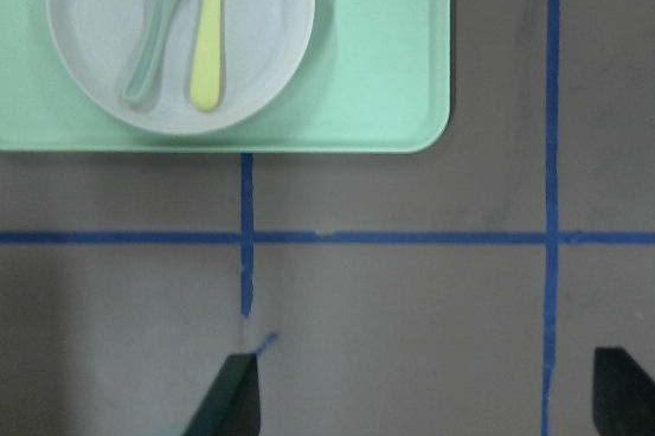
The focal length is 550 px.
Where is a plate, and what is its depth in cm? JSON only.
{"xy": [98, 8], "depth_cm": 42.3}
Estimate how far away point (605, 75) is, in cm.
43.5
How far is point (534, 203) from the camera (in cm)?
43.8
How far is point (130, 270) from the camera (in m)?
0.436
